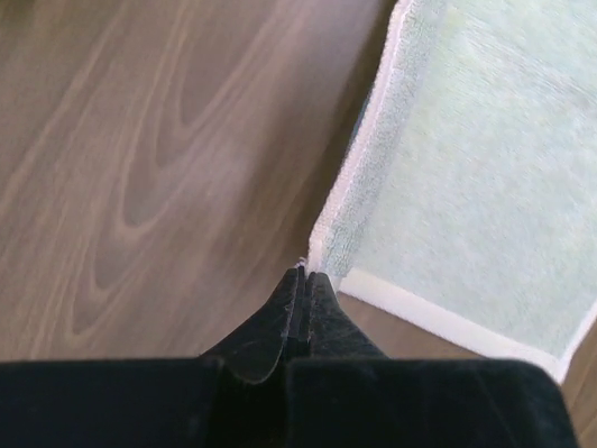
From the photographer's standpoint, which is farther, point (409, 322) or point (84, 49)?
point (409, 322)

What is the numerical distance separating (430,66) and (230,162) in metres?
0.111

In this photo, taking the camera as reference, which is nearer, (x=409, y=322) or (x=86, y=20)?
(x=86, y=20)

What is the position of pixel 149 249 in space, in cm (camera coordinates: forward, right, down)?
(22.4, -7.4, 1.3)

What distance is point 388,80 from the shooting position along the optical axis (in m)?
0.207

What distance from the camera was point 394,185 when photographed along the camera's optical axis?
0.226m

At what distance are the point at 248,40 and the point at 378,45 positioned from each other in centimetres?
6.3

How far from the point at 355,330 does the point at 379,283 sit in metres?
0.145

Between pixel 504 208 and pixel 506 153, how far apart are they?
29 millimetres

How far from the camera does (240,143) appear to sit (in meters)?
0.218

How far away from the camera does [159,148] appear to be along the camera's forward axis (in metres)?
0.216

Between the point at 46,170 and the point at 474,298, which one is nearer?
the point at 46,170

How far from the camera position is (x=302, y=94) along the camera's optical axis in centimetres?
21.6

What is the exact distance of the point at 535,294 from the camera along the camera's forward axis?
0.241 m

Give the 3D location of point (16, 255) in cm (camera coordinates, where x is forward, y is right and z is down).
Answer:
(22.0, -13.7, 1.5)

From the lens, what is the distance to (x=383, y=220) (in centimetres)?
22.8

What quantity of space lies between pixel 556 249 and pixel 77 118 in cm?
25.8

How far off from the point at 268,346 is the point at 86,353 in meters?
0.184

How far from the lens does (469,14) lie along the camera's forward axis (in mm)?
214

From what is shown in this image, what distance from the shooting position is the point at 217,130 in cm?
21.7

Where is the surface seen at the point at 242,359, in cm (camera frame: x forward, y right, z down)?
(7.6, -1.0, 2.4)
